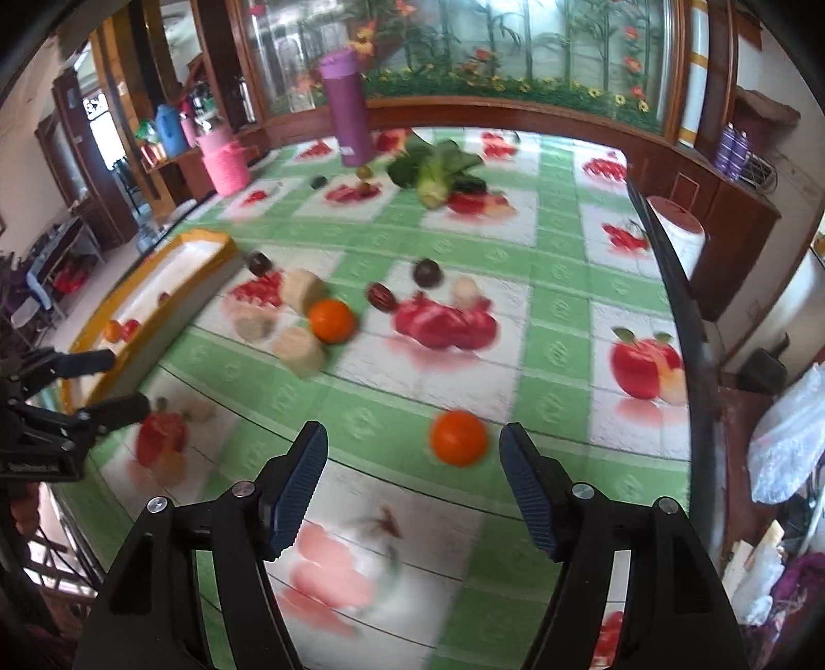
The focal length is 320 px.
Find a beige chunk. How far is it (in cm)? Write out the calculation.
Position in the image: (299, 350)
Endpoints: (281, 333), (319, 371)
Apparent span = sqrt((319 - 281)^2 + (371 - 333)^2) = 54 px
Physical span: about 4.0 cm
Depth = focal length * physical span / apparent span = 320 * 4.0 / 54 = 23.7 cm
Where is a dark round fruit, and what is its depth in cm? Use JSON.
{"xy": [428, 275], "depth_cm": 27.3}
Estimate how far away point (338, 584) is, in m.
0.15
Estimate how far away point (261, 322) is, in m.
0.26
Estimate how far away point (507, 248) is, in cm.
31.1
